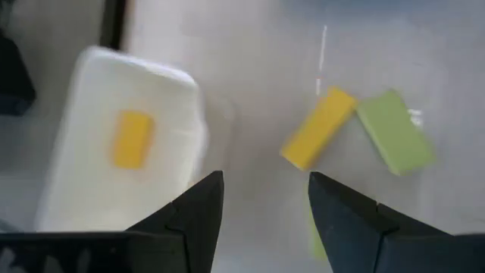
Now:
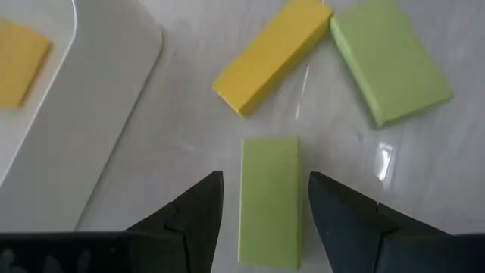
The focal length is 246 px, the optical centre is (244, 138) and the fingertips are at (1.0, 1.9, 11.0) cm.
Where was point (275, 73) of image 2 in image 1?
[323, 141]
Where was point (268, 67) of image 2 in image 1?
[318, 137]
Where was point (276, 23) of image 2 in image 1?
[319, 111]
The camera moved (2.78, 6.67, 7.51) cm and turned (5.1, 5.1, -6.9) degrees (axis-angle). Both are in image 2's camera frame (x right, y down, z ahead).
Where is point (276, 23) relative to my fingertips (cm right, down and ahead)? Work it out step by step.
In image 1: (319, 111)
Lens distortion: small
With the camera's turn undone = (319, 111) rotated by (-5.1, -5.1, 6.9) degrees = (297, 141)
Parallax in y = 141 - 23 = 118 px
Pixels from centre = 141 - 138 = 3 px
Depth = (focal length × move down - pixels from centre × move ahead) / parallax = (246 × 6.67 - 3 × 7.51) / 118 = (1640.82 - 22.53) / 118 = 1618.29 / 118 = 13.7 cm
Right of the camera = (x - centre x) × depth / focal length = (276 - 244) × 13.7 / 246 = 1.8 cm
Down from the camera = (y - centre y) × depth / focal length = (23 - 138) × 13.7 / 246 = -6.4 cm
Offset = (right, down, depth) - fingertips = (1.8, -6.4, 13.7) - (1.0, 1.9, 11.0) = (0.8, -8.3, 2.7) cm
Between the fingers? no
